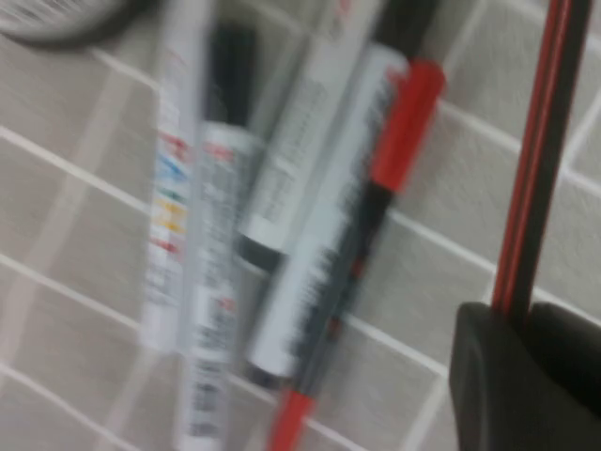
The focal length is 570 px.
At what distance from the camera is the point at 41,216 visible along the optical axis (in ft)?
0.647

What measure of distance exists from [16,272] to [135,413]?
0.066 meters

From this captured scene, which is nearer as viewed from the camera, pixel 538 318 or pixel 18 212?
pixel 538 318

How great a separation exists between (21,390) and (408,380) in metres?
0.135

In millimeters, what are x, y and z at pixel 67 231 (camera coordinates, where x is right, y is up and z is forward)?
(-77, 0, 196)

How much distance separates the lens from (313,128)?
6.95 inches

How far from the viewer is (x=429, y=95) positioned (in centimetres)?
17.6

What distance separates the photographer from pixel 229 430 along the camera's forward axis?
202 mm

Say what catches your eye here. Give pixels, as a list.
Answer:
- pen [536,159]

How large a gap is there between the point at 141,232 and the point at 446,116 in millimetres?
109

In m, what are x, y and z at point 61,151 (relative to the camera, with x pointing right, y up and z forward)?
(-0.079, 0.027, 0.196)

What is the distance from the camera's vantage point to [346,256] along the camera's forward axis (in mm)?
184

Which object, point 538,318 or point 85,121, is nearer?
point 538,318

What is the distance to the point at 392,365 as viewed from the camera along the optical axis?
0.619 ft

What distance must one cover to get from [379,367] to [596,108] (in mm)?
107

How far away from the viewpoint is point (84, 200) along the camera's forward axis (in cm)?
19.5

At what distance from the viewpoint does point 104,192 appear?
0.639ft
